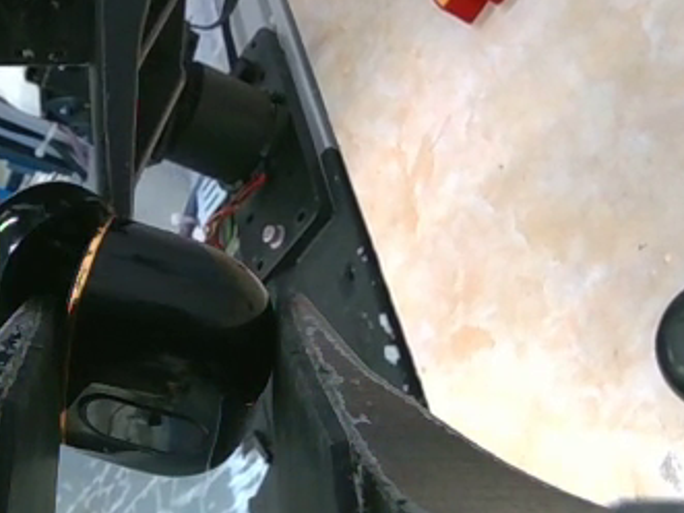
| the spot at column 635, row 180 distance from lens | 33 cm |
| the spot at column 453, row 245 distance from lens | 40 cm |
| the spot at column 434, row 135 distance from lens | 43 cm |
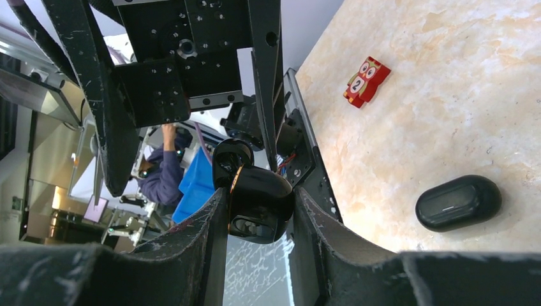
| the spot at column 324, row 243 distance from lens | 8 cm |
| the spot at column 207, row 57 distance from lens | 21 cm |
| the spot at column 205, row 57 distance from lens | 21 cm |
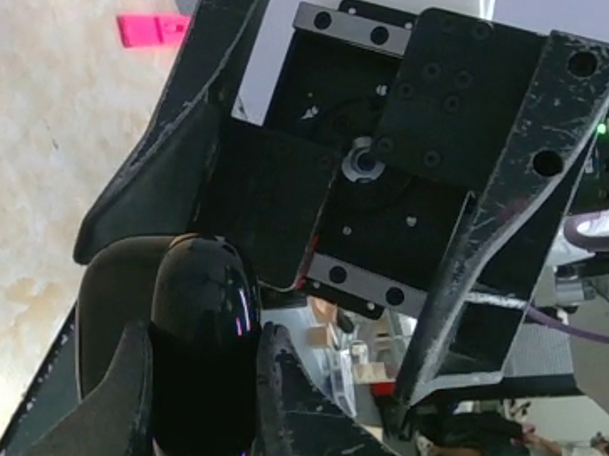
| the spot at column 423, row 369 distance from lens | 16 cm |
| the spot at column 67, row 121 distance from lens | 48 cm |
| the spot at column 604, row 170 distance from lens | 30 cm |
